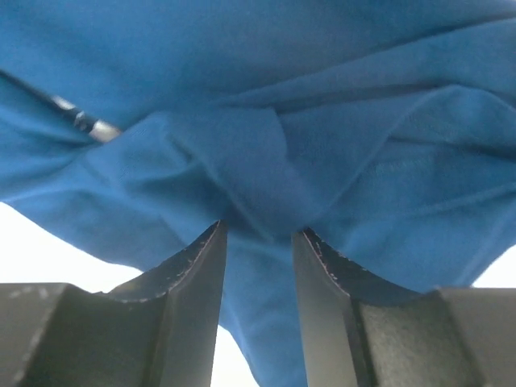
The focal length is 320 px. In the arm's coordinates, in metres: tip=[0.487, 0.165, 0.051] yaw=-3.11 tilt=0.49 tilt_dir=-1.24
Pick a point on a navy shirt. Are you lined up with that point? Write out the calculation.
Navy shirt: pixel (353, 120)
Where the gripper would land: (257, 229)
Error right in the image ≈ 0.041 m
Error up in the image ≈ 0.052 m
Image right, in the arm's axes = (cos(yaw), sin(yaw)) = (cos(-3.11), sin(-3.11)) = (-1.000, -0.032)
Image up, in the arm's axes = (-sin(yaw), cos(yaw)) = (0.032, -1.000)
Move = error right × image right + error up × image up = 0.041 × (-1.000, -0.032) + 0.052 × (0.032, -1.000) = (-0.039, -0.053) m
New position = tip + move = (0.487, 0.165) + (-0.039, -0.053) = (0.448, 0.112) m
Length of the move = √((-0.039)² + (-0.053)²) = 0.066 m
Lined up (within 0.02 m)? 0.066 ≥ 0.02, so no
